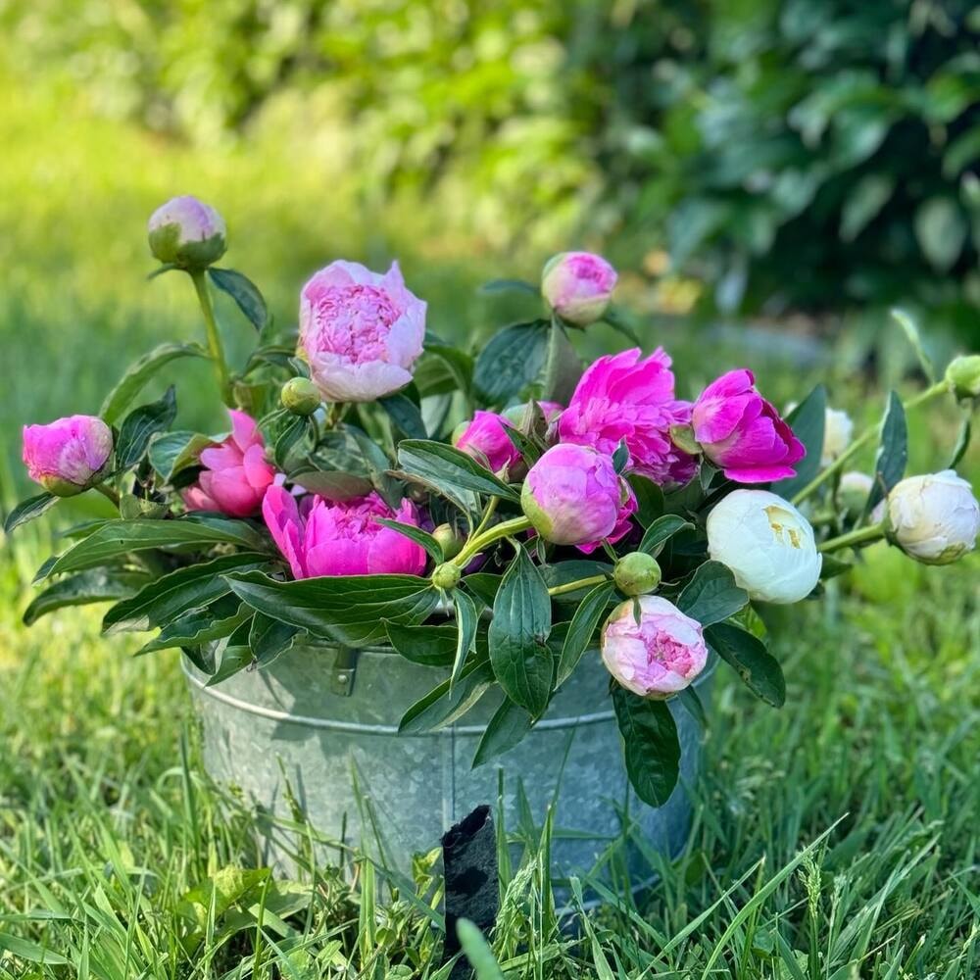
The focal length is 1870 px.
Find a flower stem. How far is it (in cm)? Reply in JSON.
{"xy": [864, 441], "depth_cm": 140.4}
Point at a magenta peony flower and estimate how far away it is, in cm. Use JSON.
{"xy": [342, 535], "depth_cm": 127.5}
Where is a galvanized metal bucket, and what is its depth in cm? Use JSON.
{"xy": [427, 774], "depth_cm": 133.7}
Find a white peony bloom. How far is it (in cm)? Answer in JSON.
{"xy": [764, 546], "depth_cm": 123.8}
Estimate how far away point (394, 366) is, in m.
1.290
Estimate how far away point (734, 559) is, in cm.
124.6
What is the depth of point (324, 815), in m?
1.384
